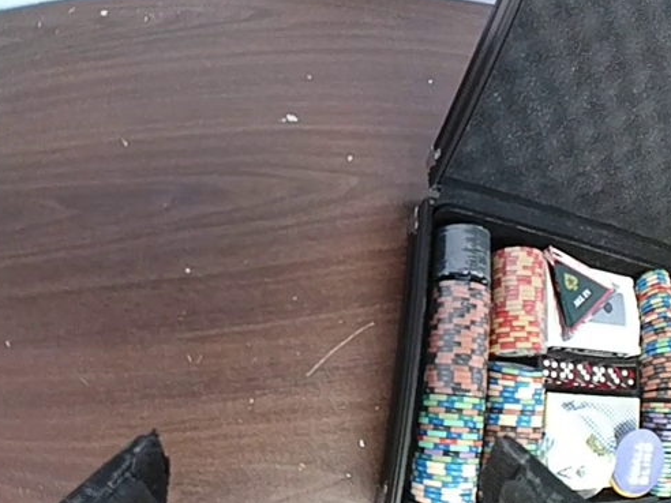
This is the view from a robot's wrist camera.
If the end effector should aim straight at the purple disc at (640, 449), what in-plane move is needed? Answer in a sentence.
Pointing the fingers straight at the purple disc at (640, 449) calls for a shift of 8.6 inches right and 6.0 inches down.
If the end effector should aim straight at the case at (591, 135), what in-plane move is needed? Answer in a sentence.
Pointing the fingers straight at the case calls for a shift of 7.0 inches right and 1.3 inches up.
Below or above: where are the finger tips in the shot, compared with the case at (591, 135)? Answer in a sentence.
In the shot, the finger tips are below the case at (591, 135).
